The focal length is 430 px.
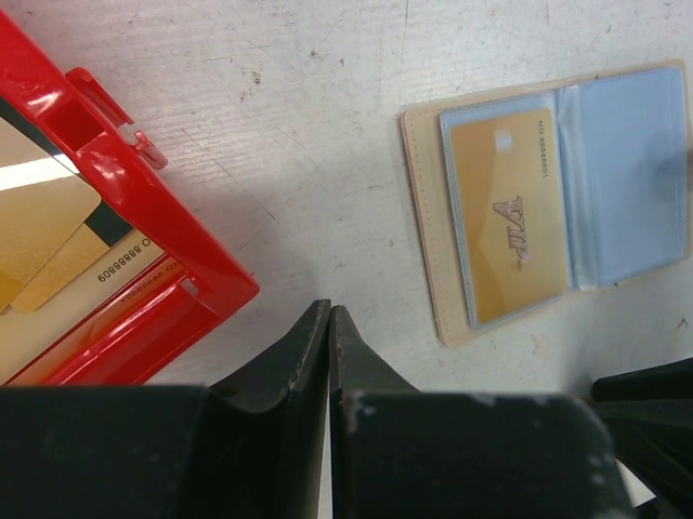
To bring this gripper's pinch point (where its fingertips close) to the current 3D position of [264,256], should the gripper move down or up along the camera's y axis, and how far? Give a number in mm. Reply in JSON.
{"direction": "up", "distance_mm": 20}

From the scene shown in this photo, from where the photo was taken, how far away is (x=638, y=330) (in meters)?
0.231

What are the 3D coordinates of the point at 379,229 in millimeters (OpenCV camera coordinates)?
(15, -14, 178)

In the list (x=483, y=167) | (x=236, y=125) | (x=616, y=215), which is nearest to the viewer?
(x=236, y=125)

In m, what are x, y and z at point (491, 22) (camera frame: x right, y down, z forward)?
(0.062, -0.103, 0.179)

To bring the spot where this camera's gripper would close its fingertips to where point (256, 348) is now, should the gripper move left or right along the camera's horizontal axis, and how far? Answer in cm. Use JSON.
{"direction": "left", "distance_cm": 3.0}

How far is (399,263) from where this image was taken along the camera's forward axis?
0.599ft

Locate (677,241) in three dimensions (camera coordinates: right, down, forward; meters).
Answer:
(0.172, -0.012, 0.217)

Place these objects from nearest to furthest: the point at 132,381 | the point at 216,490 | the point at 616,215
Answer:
the point at 216,490
the point at 132,381
the point at 616,215

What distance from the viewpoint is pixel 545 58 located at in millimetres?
189

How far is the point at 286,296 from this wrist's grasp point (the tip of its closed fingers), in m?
0.028

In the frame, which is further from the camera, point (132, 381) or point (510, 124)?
point (510, 124)

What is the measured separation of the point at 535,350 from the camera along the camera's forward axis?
0.694 feet

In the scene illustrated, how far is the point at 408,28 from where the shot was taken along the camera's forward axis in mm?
169

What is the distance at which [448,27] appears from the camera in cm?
17.4

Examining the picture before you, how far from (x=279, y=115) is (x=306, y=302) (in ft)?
0.240

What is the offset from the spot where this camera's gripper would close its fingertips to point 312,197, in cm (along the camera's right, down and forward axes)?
(-0.8, -4.3, 1.8)

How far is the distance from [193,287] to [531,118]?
0.154 metres

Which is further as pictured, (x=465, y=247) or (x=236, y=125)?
(x=465, y=247)

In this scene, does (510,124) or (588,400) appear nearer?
(510,124)

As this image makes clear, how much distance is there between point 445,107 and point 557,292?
0.332ft

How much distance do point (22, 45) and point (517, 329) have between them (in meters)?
0.205

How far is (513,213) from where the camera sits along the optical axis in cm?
18.5

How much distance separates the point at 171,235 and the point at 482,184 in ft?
0.428

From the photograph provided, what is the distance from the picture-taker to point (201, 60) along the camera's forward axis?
0.149 m

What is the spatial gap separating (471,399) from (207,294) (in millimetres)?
101

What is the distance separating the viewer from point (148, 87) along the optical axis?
146mm
